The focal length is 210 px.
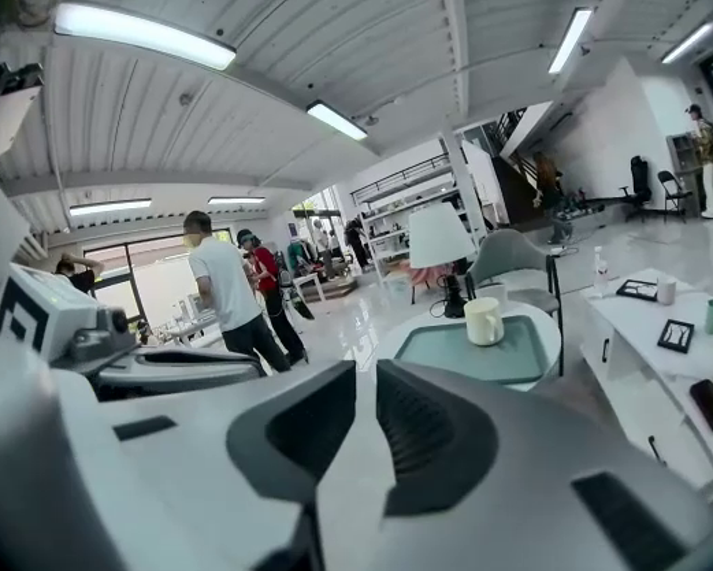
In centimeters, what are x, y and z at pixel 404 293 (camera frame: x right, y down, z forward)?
(78.4, 14.3, 335.8)

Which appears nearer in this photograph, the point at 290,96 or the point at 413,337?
the point at 413,337

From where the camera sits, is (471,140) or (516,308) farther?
(471,140)

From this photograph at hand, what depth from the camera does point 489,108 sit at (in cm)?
254.7

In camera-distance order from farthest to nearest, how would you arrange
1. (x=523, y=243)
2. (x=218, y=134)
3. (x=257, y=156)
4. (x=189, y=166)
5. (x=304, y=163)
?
(x=304, y=163)
(x=257, y=156)
(x=189, y=166)
(x=218, y=134)
(x=523, y=243)

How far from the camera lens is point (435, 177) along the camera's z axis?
3.383 metres

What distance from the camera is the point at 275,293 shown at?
2.130m

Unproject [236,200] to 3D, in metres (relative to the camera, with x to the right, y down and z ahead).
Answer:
(-2.196, -1.482, 3.247)

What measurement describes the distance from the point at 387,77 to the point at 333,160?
79.61 inches

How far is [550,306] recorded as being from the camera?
770 millimetres

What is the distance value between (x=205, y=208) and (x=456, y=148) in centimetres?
535.9

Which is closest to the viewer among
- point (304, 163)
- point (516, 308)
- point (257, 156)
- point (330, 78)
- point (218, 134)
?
point (516, 308)

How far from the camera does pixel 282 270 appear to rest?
2.129 meters

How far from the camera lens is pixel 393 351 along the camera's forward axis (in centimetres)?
55.7

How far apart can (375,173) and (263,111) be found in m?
2.956

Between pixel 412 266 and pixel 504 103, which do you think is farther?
pixel 504 103

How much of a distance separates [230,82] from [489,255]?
2.532 metres

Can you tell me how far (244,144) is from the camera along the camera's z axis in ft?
7.656

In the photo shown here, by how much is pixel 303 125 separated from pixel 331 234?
2436mm

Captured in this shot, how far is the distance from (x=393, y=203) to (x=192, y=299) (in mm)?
3502

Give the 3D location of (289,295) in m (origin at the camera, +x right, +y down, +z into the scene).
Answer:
(-0.734, 0.114, 2.228)

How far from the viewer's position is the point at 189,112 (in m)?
1.375

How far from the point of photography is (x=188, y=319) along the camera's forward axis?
1692 mm
